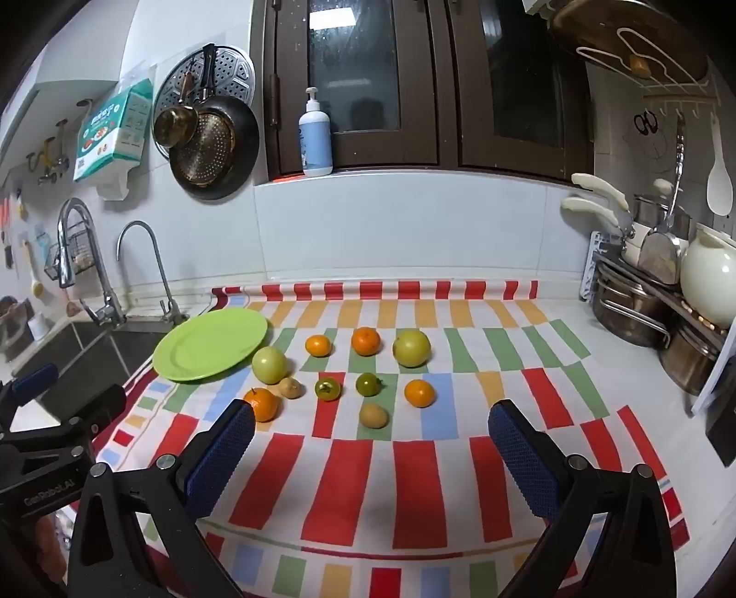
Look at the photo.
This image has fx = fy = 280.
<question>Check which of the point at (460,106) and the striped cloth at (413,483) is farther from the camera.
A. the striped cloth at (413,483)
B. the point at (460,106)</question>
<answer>B</answer>
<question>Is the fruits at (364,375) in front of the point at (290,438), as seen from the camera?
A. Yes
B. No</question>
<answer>B</answer>
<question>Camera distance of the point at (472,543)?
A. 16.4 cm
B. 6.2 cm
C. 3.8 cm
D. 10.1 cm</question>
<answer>A</answer>
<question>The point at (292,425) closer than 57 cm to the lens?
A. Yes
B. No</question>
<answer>A</answer>
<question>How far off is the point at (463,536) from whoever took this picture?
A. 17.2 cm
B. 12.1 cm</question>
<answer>A</answer>
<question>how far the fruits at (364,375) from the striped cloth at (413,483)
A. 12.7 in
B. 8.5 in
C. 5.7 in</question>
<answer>C</answer>
